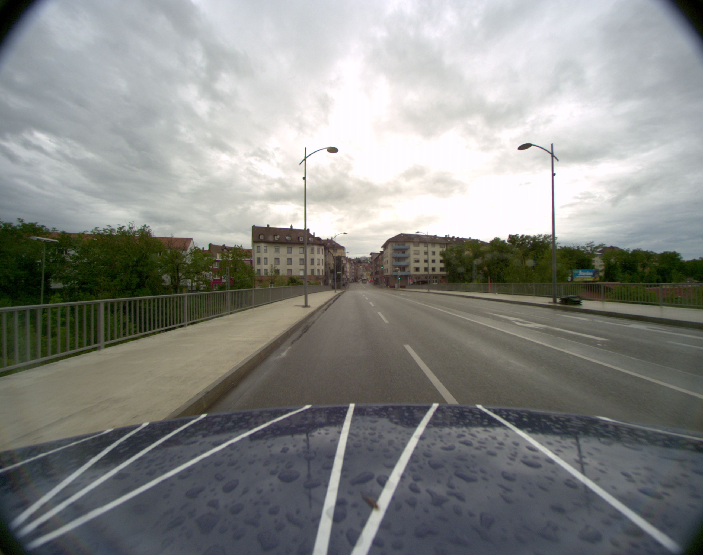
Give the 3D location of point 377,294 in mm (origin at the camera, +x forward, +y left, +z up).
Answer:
(28066, -2833, -1614)

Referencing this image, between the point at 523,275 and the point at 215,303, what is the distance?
32234 mm

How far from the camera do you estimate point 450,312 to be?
1140cm

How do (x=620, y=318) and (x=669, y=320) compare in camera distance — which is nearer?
(x=669, y=320)

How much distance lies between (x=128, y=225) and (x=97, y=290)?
1105 centimetres

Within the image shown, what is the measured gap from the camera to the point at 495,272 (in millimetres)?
70103

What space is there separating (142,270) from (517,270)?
5269cm

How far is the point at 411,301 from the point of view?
17584 millimetres

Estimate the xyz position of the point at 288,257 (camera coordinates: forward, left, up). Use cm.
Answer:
(6890, 1785, 640)

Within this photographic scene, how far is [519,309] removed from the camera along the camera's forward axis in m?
12.5

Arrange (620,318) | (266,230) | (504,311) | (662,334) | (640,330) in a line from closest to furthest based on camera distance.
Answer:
1. (662,334)
2. (640,330)
3. (620,318)
4. (504,311)
5. (266,230)

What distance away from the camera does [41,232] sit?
36686 millimetres

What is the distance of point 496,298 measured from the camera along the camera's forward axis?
59.6 feet

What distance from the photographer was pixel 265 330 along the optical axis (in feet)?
25.0

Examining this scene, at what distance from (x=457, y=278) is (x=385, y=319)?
6487cm

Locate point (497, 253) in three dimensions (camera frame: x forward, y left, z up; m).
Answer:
(70.78, -41.38, 7.77)

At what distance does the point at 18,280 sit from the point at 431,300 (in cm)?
5686

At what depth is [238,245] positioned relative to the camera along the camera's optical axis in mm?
52154

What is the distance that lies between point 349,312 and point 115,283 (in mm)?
37446

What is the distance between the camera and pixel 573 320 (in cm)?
900

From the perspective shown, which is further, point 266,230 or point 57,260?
point 266,230

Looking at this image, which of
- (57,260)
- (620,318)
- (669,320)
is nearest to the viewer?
(669,320)

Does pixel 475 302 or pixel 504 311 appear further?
pixel 475 302
